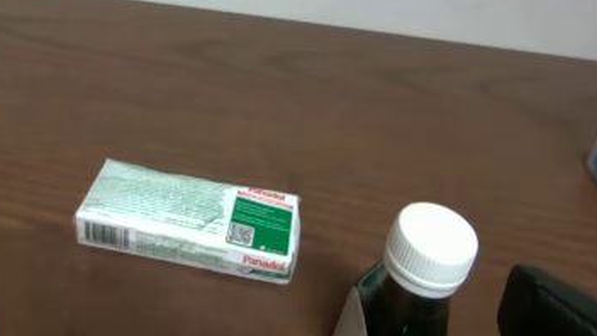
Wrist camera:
Prompt: Measured lengthwise in real life, which is shorter, the white cap @ 431,250 or the green-and-white box @ 172,218?
Response: The white cap

Prompt: in the image, relative to the green-and-white box @ 172,218, is the white cap @ 431,250 left or right?
Response: Right

Prompt: If someone dragged the white cap @ 431,250 to the green-and-white box @ 172,218, would that drag bring the object closer to the camera or farther from it?
Response: Farther

